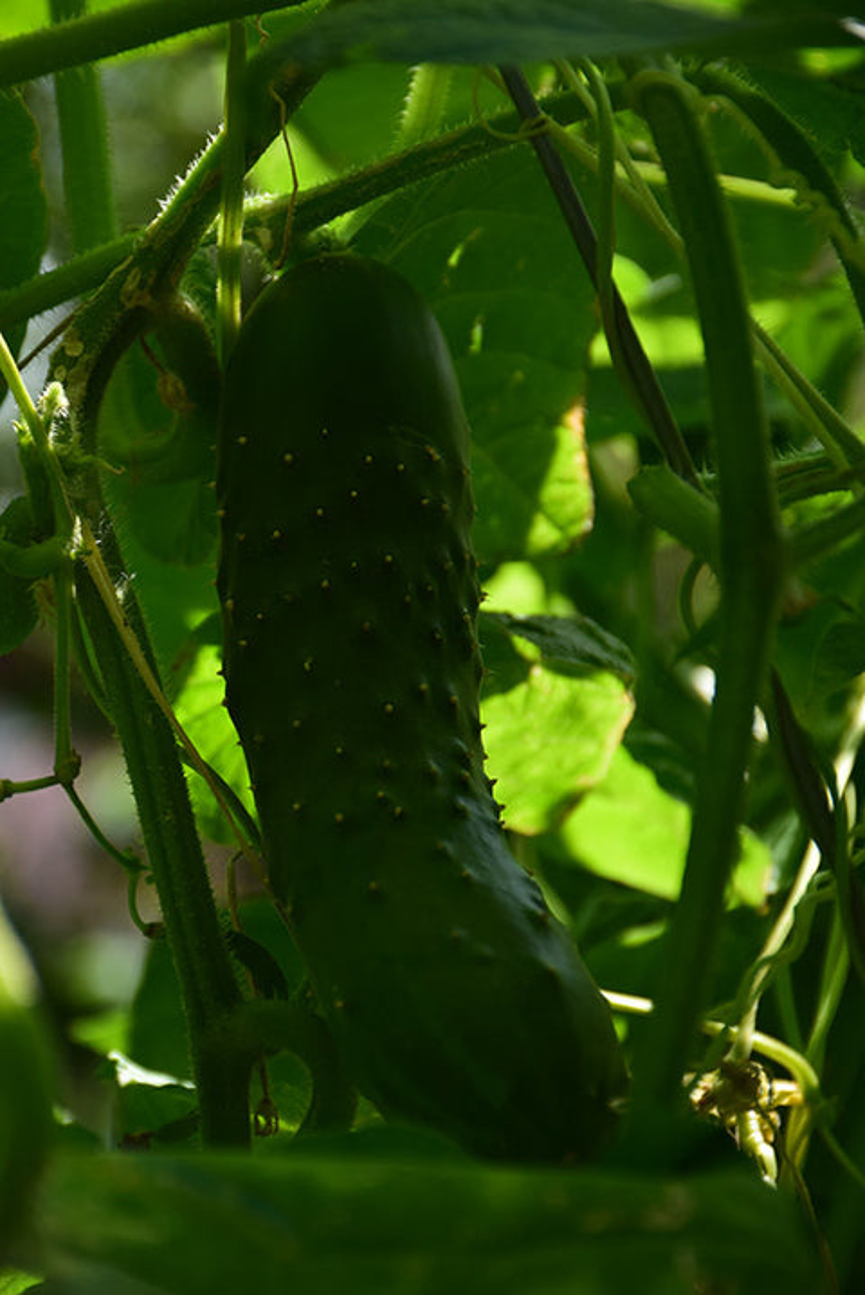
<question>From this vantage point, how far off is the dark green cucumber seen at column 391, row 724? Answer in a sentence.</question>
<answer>The depth at the dark green cucumber seen at column 391, row 724 is 41.6 cm.</answer>
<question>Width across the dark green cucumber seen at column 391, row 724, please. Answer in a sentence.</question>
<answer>The span of the dark green cucumber seen at column 391, row 724 from edge to edge is 4.3 cm.</answer>
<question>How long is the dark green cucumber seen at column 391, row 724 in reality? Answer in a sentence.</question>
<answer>Taking its longest dimension, the dark green cucumber seen at column 391, row 724 measures about 16.3 cm.</answer>
